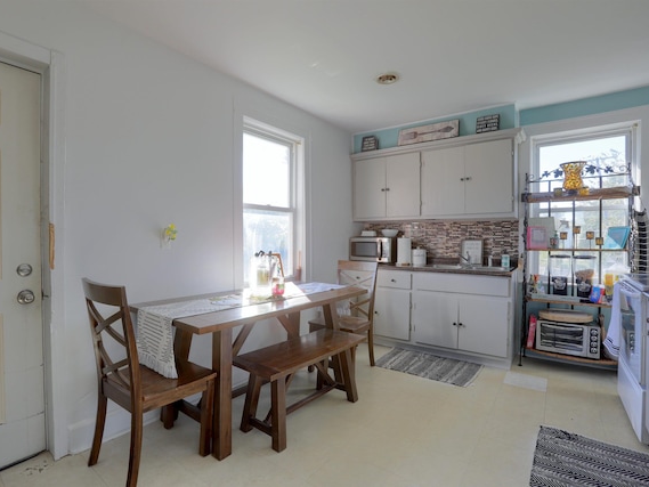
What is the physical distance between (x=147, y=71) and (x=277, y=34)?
890 millimetres

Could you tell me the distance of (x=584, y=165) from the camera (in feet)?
10.8

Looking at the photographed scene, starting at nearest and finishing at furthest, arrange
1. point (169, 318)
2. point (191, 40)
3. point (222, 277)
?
point (169, 318) < point (191, 40) < point (222, 277)

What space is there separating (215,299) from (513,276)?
2722mm

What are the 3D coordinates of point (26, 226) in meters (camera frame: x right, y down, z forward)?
(-1.62, -0.09, 1.85)

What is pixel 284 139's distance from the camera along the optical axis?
11.5 ft

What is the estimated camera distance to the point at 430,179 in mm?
3844

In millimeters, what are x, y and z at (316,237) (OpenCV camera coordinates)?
(-91, -62, 3788)

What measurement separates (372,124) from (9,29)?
10.5 feet

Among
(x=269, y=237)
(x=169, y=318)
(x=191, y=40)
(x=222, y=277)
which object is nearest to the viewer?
(x=169, y=318)

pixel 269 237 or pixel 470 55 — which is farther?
pixel 269 237

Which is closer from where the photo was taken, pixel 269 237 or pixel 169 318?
pixel 169 318

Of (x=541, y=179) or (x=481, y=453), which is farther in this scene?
(x=541, y=179)

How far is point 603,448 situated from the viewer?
208 cm

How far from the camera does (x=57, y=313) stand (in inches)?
74.0

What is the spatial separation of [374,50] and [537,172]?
2.31 meters

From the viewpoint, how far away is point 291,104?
11.1ft

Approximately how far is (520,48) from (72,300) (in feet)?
10.7

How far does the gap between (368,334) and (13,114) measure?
9.98ft

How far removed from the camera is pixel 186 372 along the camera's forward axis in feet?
6.21

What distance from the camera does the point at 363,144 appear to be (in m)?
4.33

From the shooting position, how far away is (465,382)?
118 inches

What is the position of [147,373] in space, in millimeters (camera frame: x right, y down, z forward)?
(-949, 696, 1847)
